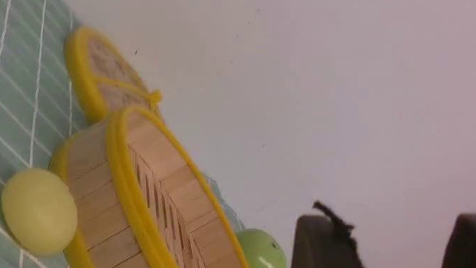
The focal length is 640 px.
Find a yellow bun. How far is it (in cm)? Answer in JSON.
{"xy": [40, 210], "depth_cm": 38.4}
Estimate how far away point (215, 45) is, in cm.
83.2
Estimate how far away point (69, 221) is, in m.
0.400
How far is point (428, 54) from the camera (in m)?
0.856
